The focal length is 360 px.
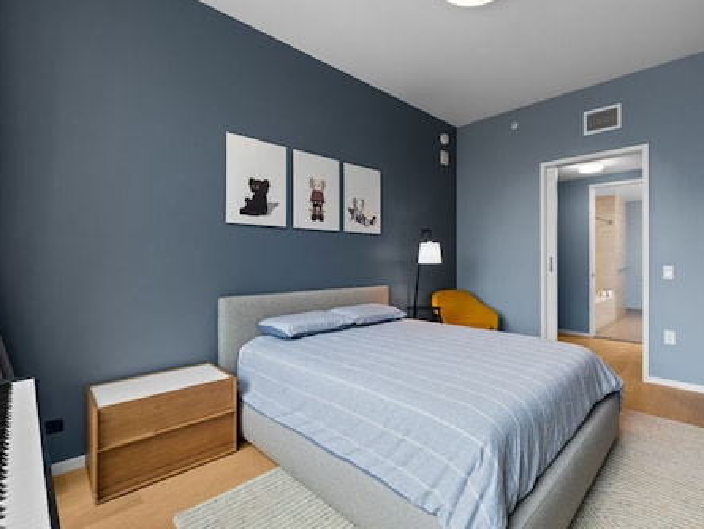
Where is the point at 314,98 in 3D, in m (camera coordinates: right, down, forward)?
(-0.28, -1.42, 3.11)

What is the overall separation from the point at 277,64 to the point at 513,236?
293 centimetres

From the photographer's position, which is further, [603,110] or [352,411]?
[603,110]

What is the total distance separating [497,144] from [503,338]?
274cm

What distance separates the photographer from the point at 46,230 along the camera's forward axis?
7.04ft

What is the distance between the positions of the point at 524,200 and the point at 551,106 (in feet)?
3.33

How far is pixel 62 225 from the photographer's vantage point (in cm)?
218

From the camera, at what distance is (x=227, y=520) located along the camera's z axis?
1.71 m

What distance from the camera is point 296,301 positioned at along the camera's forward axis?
2913mm

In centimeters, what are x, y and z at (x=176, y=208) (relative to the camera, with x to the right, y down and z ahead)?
(-108, -37, 249)

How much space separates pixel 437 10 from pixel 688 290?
10.00 feet

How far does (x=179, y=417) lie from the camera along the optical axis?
2.05 meters

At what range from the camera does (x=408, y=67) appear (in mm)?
3138

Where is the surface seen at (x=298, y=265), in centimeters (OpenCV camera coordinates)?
(-40, 0, 305)

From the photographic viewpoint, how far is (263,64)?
9.29ft

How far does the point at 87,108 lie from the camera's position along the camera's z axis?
2.23m

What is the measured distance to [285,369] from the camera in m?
2.05

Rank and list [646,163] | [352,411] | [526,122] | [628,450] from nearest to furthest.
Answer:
[352,411], [628,450], [646,163], [526,122]

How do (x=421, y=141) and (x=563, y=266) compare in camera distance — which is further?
(x=563, y=266)

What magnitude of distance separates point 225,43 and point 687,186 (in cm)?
384

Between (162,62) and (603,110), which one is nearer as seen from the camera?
(162,62)

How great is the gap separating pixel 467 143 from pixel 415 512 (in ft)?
13.6

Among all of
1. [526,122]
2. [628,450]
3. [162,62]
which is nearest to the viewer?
[628,450]
